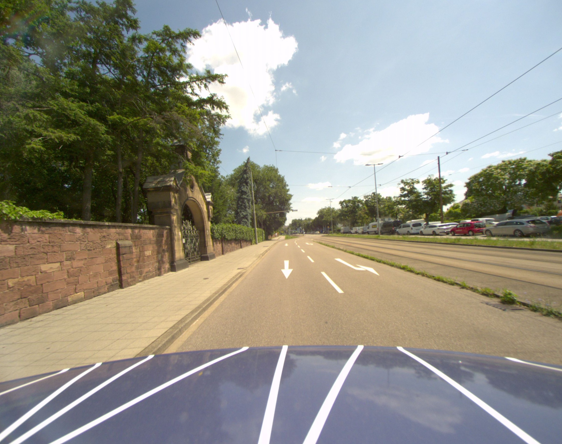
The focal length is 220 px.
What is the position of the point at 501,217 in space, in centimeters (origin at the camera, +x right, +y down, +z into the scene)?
(4558, -96, 4531)

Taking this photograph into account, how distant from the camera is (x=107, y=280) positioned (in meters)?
6.15

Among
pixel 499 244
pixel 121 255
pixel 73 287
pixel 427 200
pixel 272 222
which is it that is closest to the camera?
pixel 73 287

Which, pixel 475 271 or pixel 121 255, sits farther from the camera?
pixel 475 271

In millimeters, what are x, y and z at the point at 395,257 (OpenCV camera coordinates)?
(6093, 1880, 11634)

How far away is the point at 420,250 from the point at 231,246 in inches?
568

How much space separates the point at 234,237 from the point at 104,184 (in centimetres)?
1183

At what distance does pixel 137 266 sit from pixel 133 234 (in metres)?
1.08

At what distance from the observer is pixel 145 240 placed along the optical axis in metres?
7.96

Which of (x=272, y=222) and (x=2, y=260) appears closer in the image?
(x=2, y=260)

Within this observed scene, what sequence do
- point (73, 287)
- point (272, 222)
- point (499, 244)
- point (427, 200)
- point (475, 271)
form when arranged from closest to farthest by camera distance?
1. point (73, 287)
2. point (475, 271)
3. point (499, 244)
4. point (427, 200)
5. point (272, 222)

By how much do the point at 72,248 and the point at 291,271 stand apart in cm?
667

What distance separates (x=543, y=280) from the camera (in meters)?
5.69

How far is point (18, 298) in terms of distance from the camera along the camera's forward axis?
415 cm

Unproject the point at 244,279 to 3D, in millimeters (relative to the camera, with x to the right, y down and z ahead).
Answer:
(-1366, 2144, 8257)

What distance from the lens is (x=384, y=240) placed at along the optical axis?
24220 millimetres

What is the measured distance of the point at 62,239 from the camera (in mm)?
5052

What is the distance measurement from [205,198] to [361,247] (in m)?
13.1

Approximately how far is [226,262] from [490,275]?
11424 millimetres

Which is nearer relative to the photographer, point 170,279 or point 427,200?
point 170,279

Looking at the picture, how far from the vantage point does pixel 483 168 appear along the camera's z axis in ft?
166

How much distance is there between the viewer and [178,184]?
417 inches

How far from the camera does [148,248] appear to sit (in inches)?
317
